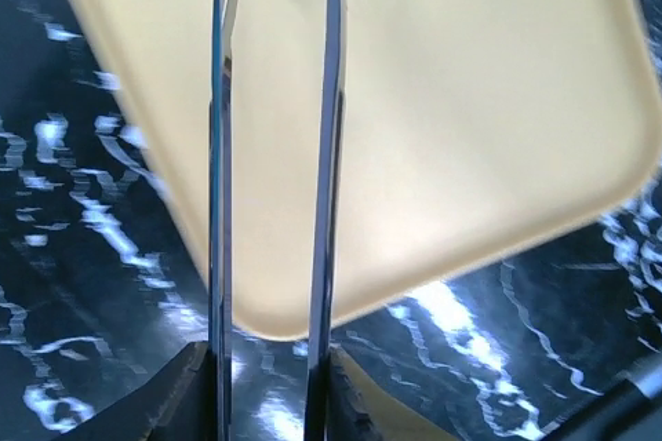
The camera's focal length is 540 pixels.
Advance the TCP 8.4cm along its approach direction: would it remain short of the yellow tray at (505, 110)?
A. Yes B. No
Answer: A. Yes
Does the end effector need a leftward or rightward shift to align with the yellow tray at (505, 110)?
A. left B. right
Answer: B. right
